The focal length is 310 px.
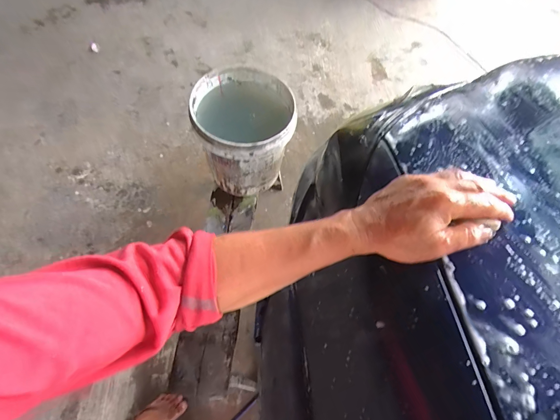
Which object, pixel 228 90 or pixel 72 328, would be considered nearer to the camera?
pixel 72 328

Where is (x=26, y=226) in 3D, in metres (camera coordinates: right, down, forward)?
(-1.328, 0.085, 1.610)

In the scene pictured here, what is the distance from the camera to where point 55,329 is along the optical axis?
0.231 meters

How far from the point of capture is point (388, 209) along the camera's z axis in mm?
321

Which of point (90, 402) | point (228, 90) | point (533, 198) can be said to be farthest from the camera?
point (90, 402)

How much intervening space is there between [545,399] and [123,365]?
359 millimetres

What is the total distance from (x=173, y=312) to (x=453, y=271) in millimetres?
279

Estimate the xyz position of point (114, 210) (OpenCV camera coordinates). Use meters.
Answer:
(-0.884, 0.004, 1.645)

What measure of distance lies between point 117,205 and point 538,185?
173.4 centimetres

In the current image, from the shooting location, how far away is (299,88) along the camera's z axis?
2.141 m

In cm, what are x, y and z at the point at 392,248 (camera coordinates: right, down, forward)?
(11.5, 3.9, 31.5)

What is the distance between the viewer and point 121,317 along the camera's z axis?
27.0 centimetres

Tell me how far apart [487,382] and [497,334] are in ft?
0.141

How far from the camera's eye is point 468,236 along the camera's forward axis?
303 millimetres

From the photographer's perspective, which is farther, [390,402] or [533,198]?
[533,198]

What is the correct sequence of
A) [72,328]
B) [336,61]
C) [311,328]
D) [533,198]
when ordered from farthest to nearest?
[336,61] > [311,328] > [533,198] > [72,328]

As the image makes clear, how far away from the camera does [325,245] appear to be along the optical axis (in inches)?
12.71

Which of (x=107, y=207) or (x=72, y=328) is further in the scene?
(x=107, y=207)

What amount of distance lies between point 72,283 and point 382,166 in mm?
381

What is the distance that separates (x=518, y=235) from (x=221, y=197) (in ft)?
3.145

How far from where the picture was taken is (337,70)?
7.572ft

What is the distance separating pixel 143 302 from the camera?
0.287m

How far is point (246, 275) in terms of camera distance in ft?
1.027
